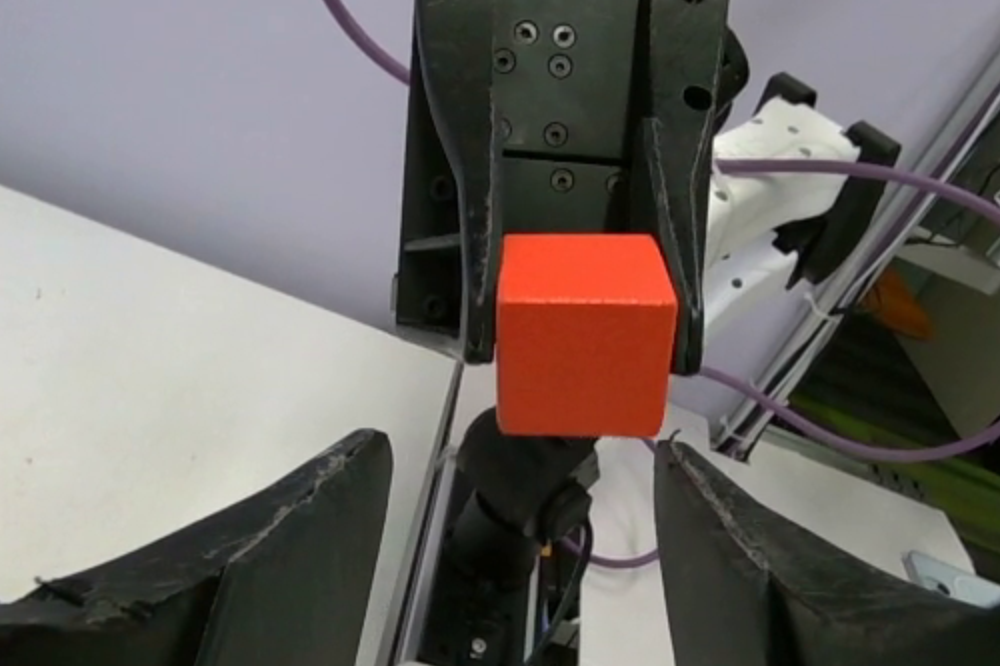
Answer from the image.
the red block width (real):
3 cm.
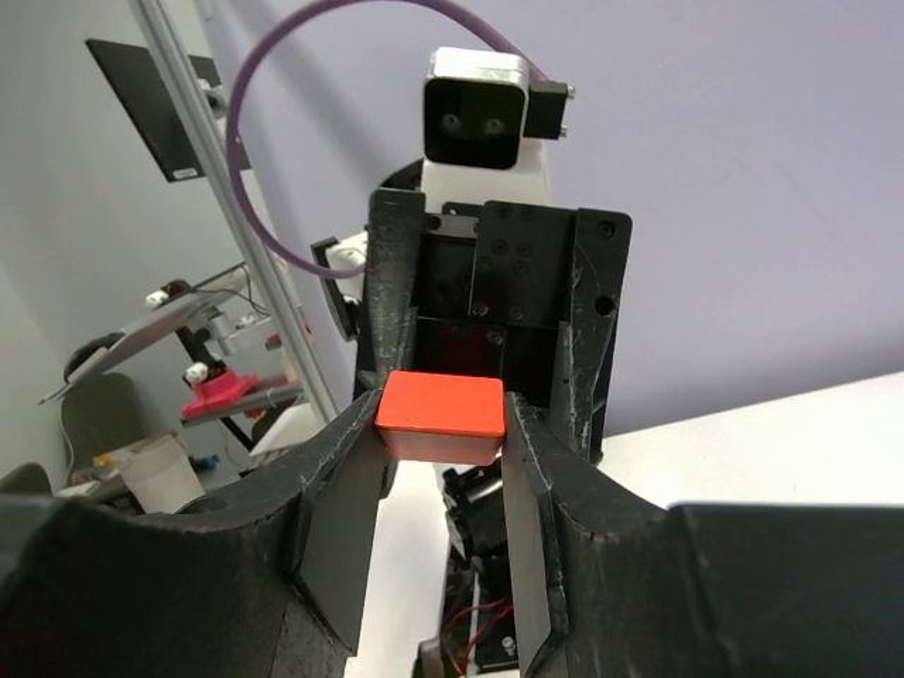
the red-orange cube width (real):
3 cm.
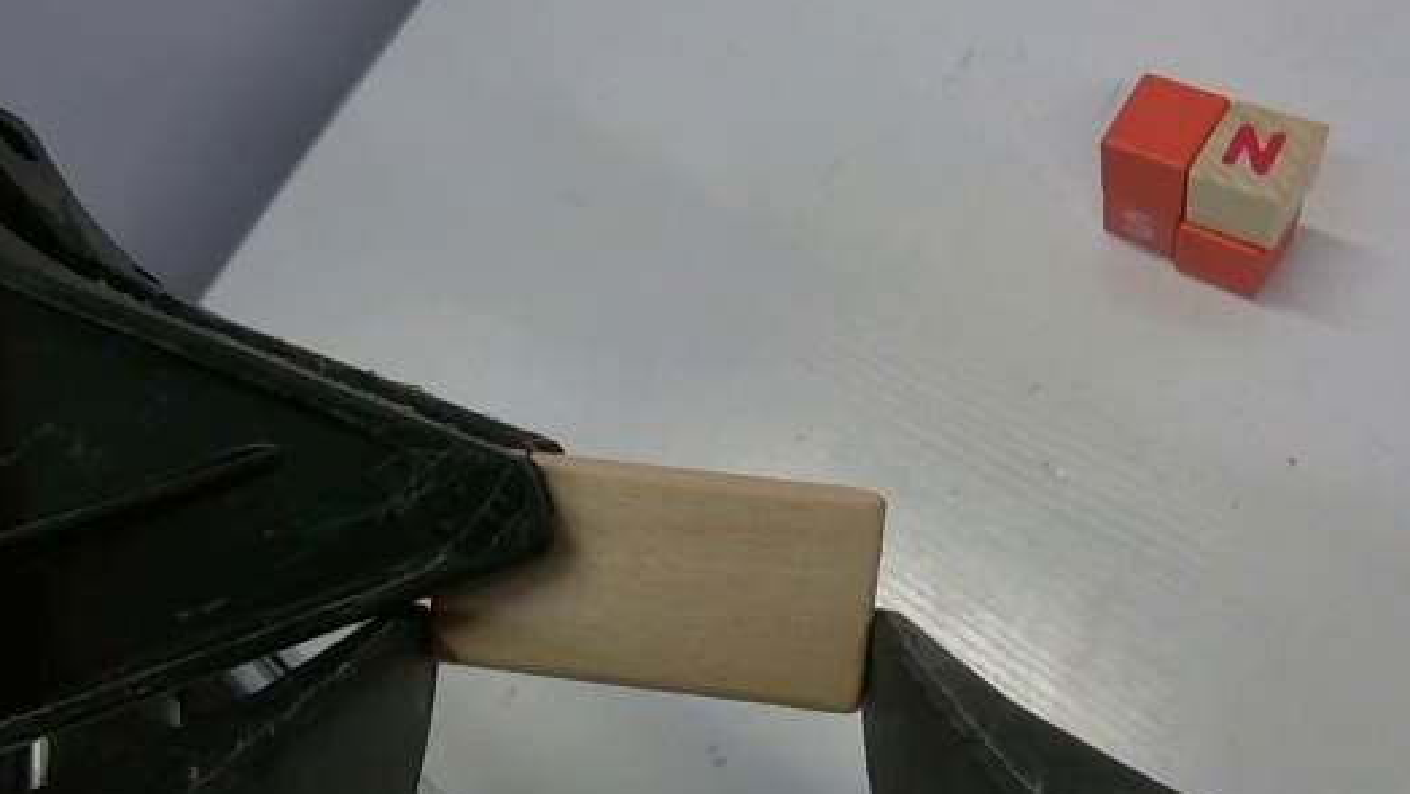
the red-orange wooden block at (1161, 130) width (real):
3 cm.
